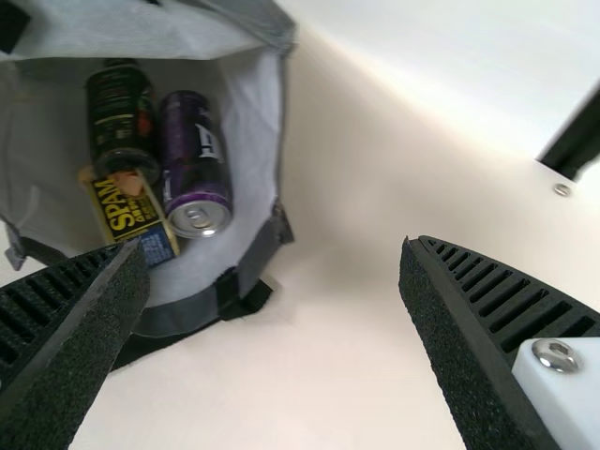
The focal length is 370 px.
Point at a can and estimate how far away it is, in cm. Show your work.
Pixel: (199, 211)
Opposite edges: (164, 166), (225, 161)
Span in pixels = √((225 − 164)² + (166 − 161)²) = 61 px
True span ≈ 5.6 cm
Distance = focal length × true span ÷ span in pixels = 370 × 5.6 ÷ 61 = 34.0 cm
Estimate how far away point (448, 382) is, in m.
0.08
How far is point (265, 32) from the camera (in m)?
0.18
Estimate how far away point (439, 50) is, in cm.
39.2
